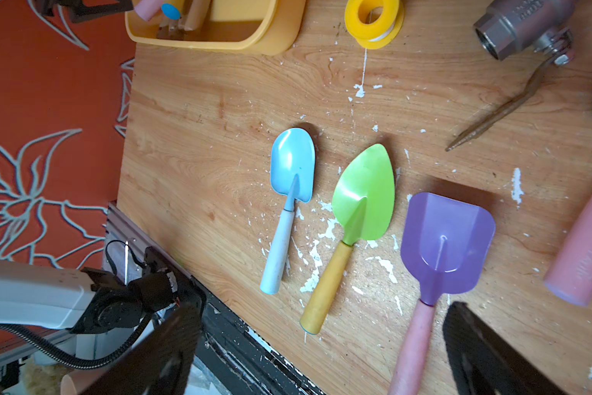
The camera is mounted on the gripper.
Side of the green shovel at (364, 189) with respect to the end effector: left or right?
Right.
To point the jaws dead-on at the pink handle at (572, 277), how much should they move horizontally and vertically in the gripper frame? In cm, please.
17.2 centimetres right, 5.4 centimetres down.
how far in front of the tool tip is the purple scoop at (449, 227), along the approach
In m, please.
About 0.131 metres.
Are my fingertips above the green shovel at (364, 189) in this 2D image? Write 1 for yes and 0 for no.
0.
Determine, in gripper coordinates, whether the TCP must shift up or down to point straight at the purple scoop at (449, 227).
Down.
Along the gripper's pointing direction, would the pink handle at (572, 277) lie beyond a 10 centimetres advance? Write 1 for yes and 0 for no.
0
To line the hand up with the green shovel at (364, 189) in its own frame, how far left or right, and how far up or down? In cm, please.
4.6 centimetres right, 6.0 centimetres down.
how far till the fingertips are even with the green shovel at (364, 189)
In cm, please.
About 19.0 centimetres.
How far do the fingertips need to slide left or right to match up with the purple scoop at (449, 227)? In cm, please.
11.7 centimetres right.
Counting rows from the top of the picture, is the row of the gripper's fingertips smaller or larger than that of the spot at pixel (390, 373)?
Smaller.
